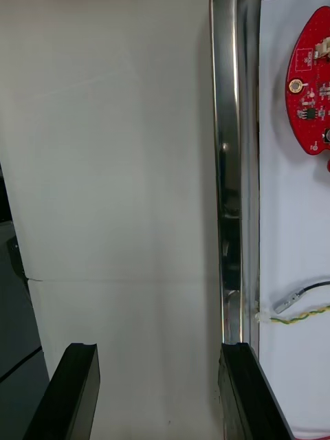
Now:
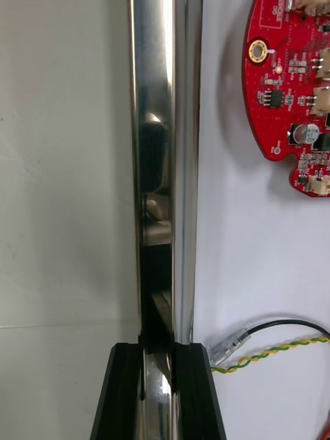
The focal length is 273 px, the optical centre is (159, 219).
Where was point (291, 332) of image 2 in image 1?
out of view
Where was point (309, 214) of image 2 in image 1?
out of view
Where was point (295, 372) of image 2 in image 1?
out of view
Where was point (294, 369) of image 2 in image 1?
out of view
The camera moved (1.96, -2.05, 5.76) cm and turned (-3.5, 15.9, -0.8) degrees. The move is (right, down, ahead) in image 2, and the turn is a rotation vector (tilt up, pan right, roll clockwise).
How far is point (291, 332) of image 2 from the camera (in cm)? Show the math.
In image 1: out of view, so can't triangulate
Estimated depth ≈ 12.6 cm
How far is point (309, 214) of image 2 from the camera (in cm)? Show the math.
In image 1: out of view, so can't triangulate
Estimated depth ≈ 11.0 cm
